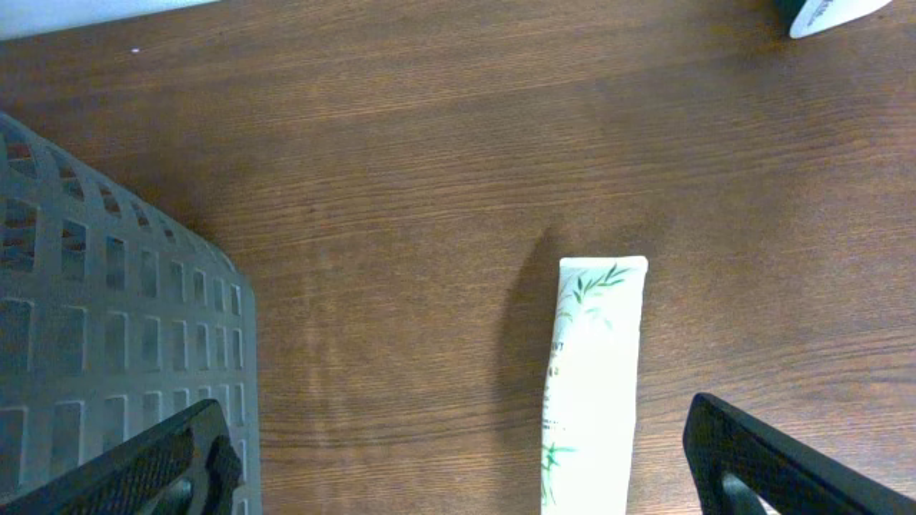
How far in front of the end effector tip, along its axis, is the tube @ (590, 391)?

roughly 158 mm

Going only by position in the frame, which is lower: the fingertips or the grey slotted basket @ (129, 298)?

the fingertips

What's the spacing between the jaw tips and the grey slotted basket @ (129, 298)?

roughly 197 mm

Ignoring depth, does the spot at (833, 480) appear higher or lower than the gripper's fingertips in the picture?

lower

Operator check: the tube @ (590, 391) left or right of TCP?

right

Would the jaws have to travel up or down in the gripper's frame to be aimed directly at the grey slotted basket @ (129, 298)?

down

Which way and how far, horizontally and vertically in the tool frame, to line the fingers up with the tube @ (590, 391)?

right: 84 mm / down: 134 mm

